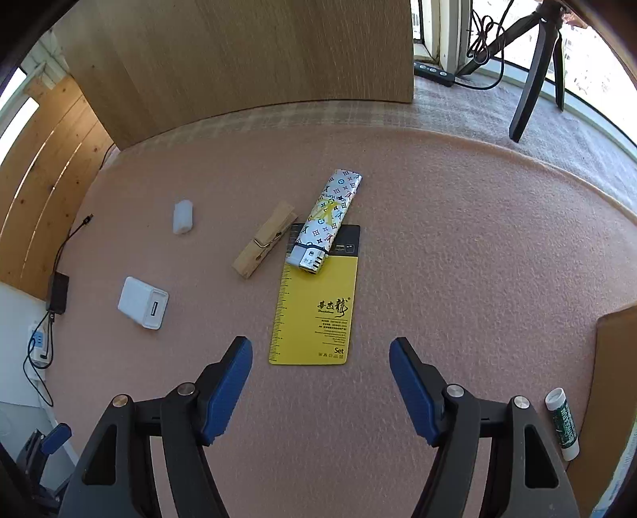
Measuring each object's horizontal distance from the right edge of the image, which is closer, the white USB charger or the patterned lighter? the patterned lighter
Which has less clearance from the photo's top edge, the yellow ruler card at pixel x=315, y=314 or the small translucent cap at pixel x=183, y=215? the small translucent cap
Measuring sideways from the white USB charger, which edge of the frame, right or left, could a ruler reach in the shortest distance? left
When the wrist drifts right in the image from above the small translucent cap at pixel x=183, y=215, is it going toward or away from the patterned lighter? toward
Drawing a vertical line through the small translucent cap at pixel x=183, y=215, how many of the yellow ruler card at pixel x=315, y=314 and the small translucent cap at pixel x=183, y=215 lie strictly to its left in the picture: one or none? none
